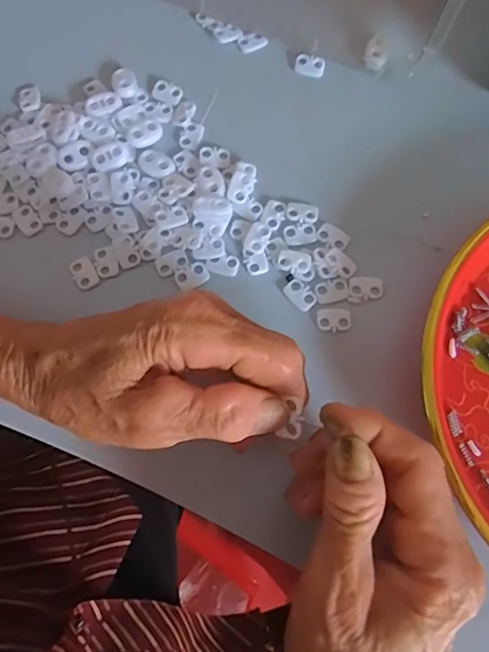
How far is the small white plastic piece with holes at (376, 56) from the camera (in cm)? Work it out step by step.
Edges: (377, 35), (369, 70)
Physical span ≈ 2.2 cm
Span in the image = √((377 - 369)² + (70 - 35)²) = 36 px
Focal length ≈ 500 px
Distance from the camera = focal length · physical span / span in the image = 500 · 2.2 / 36 = 30.6 cm
